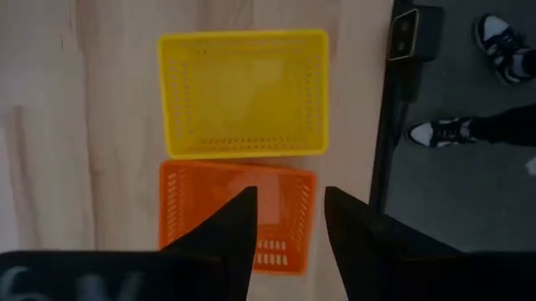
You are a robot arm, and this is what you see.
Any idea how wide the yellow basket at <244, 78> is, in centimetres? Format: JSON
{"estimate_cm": 14.9}
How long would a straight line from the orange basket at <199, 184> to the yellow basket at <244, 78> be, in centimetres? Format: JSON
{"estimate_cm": 13.2}
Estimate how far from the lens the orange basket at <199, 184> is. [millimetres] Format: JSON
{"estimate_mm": 316}
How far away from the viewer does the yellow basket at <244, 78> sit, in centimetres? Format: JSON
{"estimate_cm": 29.5}
